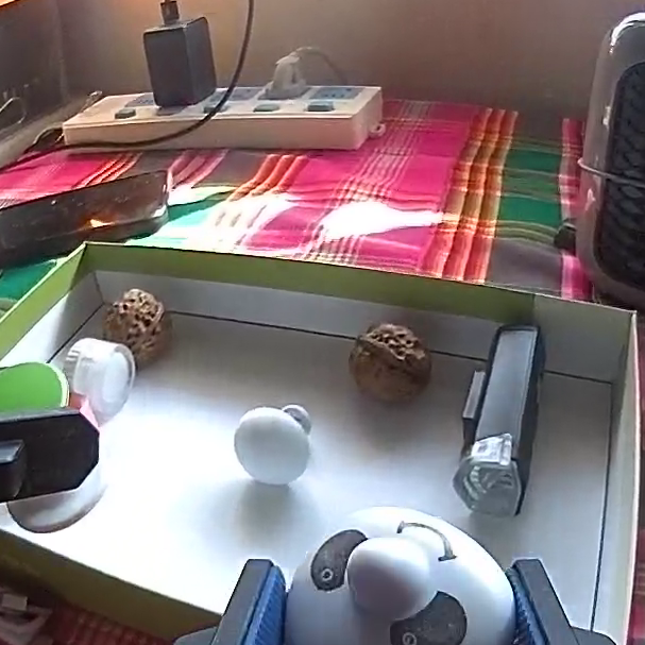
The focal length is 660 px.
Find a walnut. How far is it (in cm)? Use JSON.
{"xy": [388, 359], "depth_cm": 22.6}
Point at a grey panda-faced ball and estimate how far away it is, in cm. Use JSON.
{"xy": [400, 613], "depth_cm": 10.4}
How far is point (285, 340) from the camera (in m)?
0.267
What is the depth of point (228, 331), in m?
0.273
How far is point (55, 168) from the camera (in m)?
0.447
